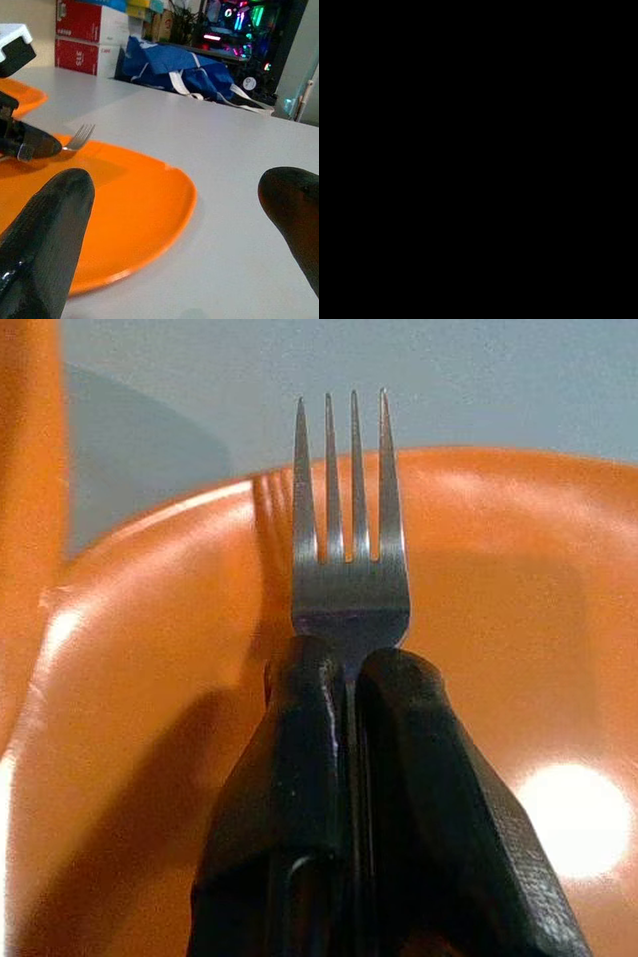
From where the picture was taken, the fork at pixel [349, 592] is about 114 millimeters away.
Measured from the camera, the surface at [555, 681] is 122 millimeters away.
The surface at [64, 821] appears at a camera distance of 94 millimeters.
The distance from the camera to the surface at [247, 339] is 179 millimeters.
